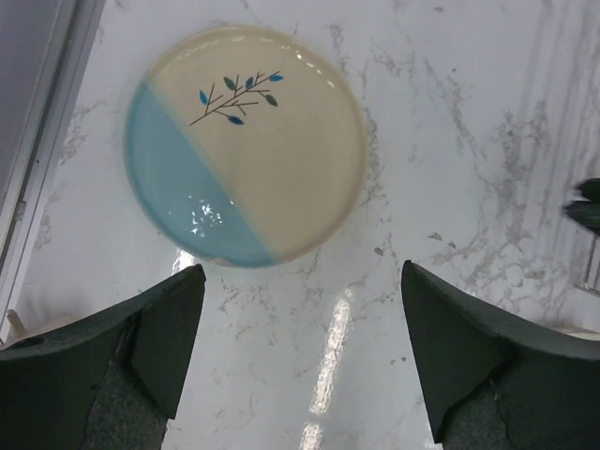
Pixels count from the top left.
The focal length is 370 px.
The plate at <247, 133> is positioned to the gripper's left.
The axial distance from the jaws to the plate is 18.7 cm.
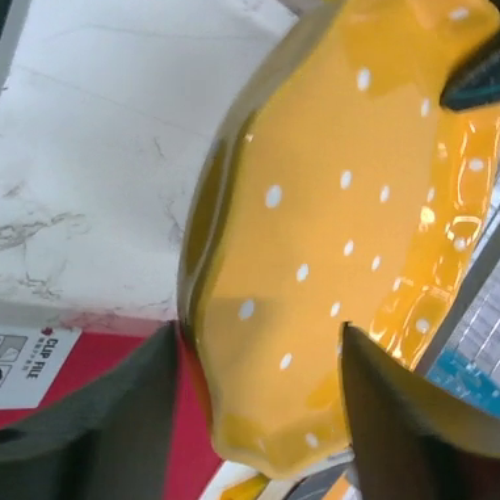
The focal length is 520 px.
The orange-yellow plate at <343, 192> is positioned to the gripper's right.
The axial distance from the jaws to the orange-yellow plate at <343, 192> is 6.1 cm.
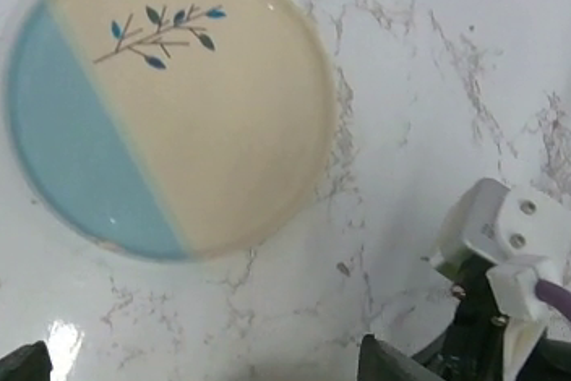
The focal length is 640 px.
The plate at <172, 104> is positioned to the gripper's left.
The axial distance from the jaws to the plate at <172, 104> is 26.2 cm.
